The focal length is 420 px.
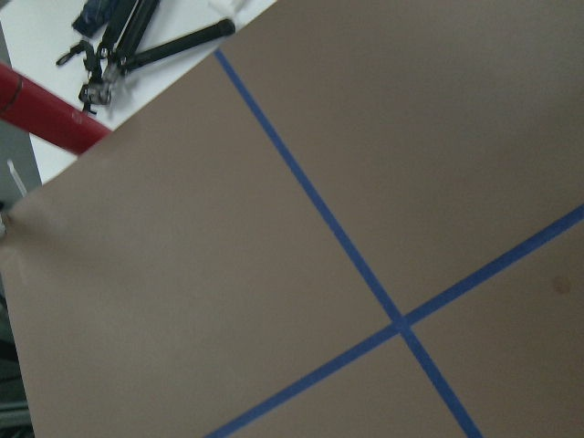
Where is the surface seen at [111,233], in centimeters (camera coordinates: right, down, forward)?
(-21.2, 1.4, 49.8)

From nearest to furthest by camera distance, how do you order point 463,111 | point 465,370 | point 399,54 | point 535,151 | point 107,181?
point 465,370 → point 535,151 → point 463,111 → point 399,54 → point 107,181

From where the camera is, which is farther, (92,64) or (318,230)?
(92,64)

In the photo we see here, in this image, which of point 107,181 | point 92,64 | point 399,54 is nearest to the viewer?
point 399,54

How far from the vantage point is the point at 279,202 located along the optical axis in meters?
0.428

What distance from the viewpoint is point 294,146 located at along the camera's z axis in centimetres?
44.1

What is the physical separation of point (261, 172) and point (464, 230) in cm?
20.8

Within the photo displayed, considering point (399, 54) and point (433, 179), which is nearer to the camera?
point (433, 179)

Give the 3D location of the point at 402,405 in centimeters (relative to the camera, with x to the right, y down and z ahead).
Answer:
(8.7, 14.6, 33.5)

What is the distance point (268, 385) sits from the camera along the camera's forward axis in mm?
379

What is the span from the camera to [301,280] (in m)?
0.396

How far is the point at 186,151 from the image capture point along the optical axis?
0.493 m

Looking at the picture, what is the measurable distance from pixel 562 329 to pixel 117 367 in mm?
411

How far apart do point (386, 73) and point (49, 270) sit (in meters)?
0.453

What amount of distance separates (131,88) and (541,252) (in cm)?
62.2

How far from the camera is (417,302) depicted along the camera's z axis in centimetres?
35.3

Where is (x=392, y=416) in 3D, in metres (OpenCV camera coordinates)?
(0.079, 0.154, 0.336)

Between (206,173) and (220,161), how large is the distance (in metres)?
0.021

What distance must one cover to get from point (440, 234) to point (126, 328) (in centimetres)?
33.3

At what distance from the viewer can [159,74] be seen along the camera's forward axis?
26.50 inches

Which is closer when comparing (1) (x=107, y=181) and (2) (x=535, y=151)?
(2) (x=535, y=151)

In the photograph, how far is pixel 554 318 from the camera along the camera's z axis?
12.39 inches

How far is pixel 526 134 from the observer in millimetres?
360
